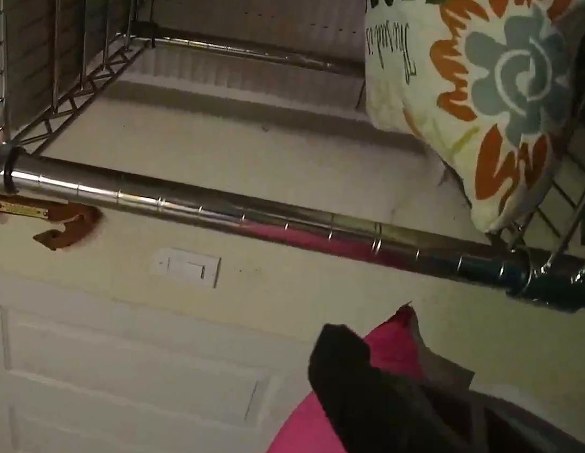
1. How far from the camera would you say the surface at (411, 395) is (m)? Answer in a sentence.
The surface at (411, 395) sits about 0.090 m away.
2. How far from the camera would you say the surface at (215, 15) is (m)? Answer in a sentence.
The surface at (215, 15) sits about 0.811 m away.
3. How far from the camera would you say the surface at (76, 82) is (m)? Answer in a sentence.
The surface at (76, 82) sits about 0.474 m away.
